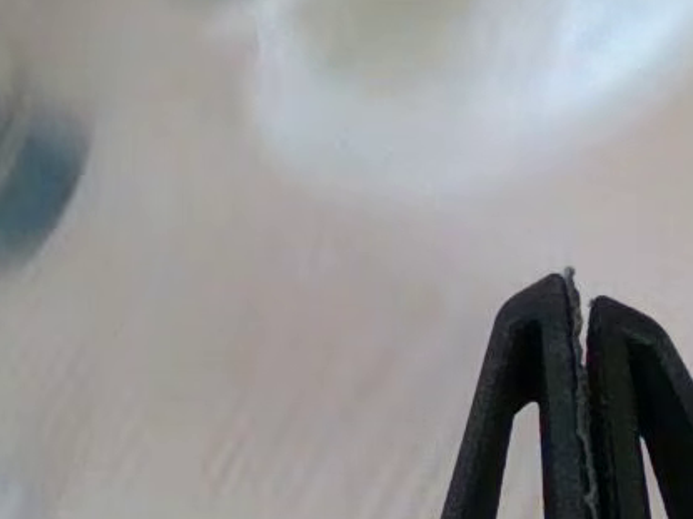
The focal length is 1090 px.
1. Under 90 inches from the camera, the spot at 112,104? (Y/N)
Y
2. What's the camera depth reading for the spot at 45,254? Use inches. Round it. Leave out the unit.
36
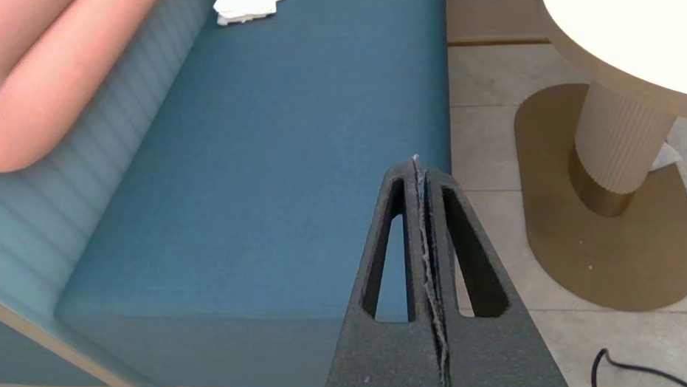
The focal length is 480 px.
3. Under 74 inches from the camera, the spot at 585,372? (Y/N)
Y
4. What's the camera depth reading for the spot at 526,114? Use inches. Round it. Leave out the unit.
53
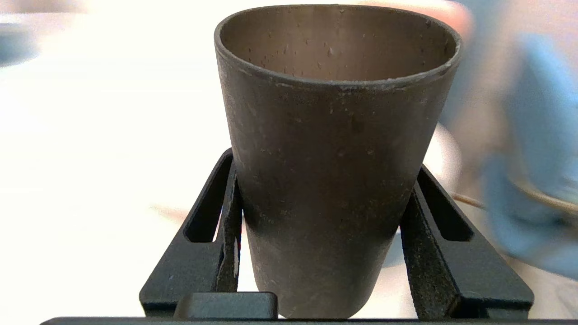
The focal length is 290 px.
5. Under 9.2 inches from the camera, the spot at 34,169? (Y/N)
N
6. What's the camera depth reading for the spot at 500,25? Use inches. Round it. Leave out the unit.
36
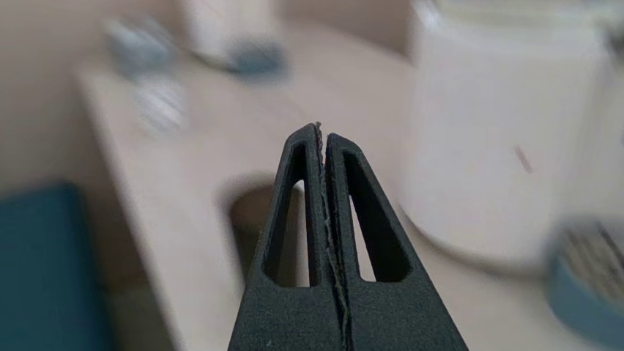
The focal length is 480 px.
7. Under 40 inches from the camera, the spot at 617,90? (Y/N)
Y
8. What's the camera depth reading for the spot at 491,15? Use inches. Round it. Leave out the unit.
16
